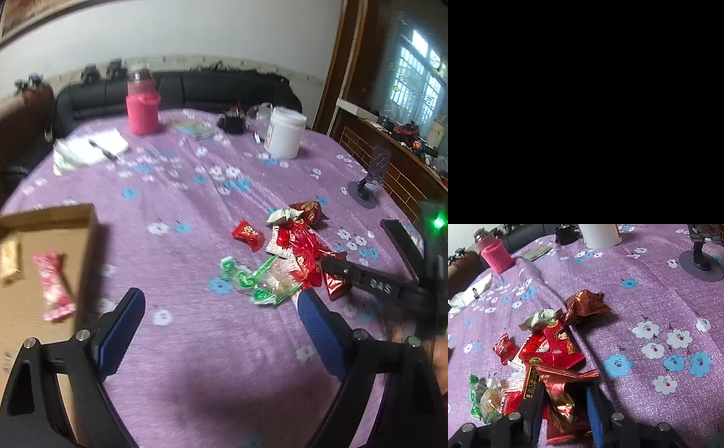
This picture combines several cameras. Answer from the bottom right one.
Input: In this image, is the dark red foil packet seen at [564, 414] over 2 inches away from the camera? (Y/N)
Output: Y
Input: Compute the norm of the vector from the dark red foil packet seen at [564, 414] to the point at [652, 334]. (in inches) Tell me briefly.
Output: Looks like 4.3 inches.
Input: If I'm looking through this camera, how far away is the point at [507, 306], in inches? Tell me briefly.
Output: I'd estimate 10.1 inches.
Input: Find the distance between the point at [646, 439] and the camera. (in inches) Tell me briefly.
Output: The camera is 2.5 inches from the point at [646, 439].
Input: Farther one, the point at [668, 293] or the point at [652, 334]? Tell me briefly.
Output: The point at [668, 293] is further.
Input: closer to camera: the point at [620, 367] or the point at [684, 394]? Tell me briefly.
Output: The point at [684, 394] is closer to the camera.
